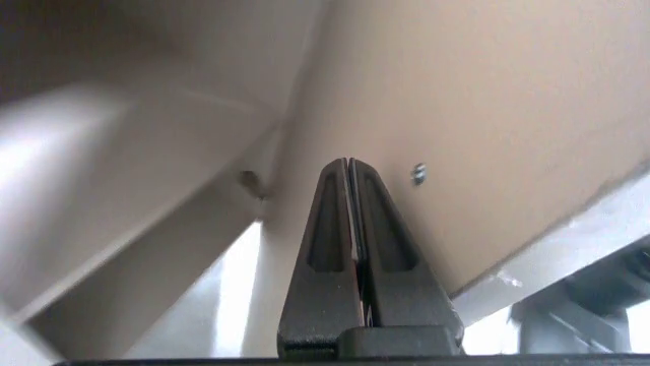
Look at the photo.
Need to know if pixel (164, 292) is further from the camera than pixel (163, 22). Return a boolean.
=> True
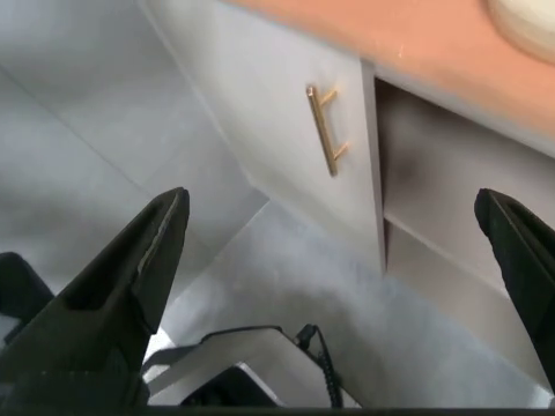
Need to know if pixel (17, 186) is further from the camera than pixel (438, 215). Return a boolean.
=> True
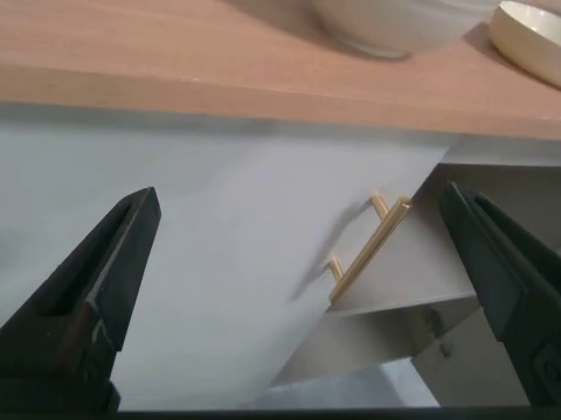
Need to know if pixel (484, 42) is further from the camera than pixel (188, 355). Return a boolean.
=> False
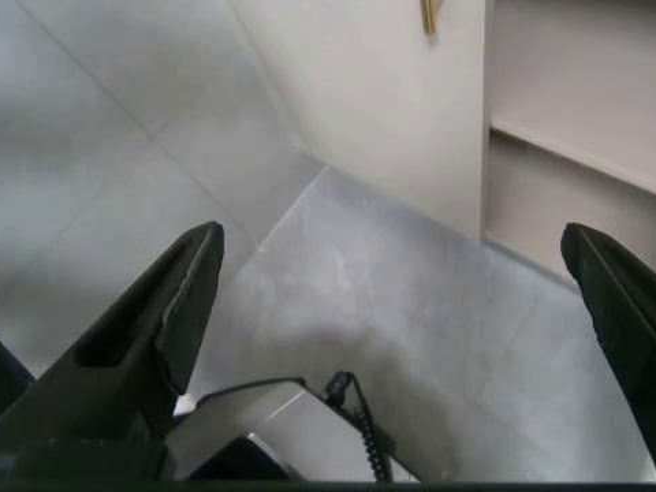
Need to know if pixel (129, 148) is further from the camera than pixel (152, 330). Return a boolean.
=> True
